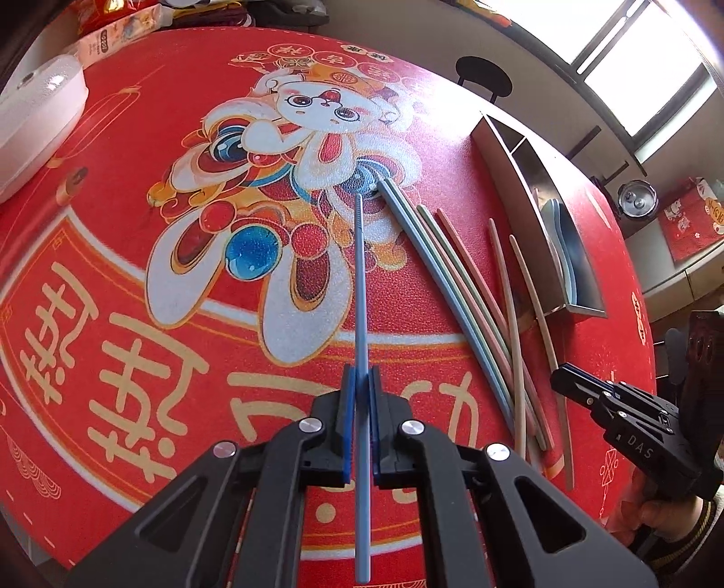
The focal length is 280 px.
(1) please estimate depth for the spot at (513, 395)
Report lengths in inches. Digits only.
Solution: 6.7
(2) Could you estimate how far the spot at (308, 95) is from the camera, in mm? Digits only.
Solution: 243
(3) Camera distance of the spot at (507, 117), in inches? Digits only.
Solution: 16.7
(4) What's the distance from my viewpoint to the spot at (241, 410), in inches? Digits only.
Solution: 5.0
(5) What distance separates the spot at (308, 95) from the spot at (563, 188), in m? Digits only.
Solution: 0.446
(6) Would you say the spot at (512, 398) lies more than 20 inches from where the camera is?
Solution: No
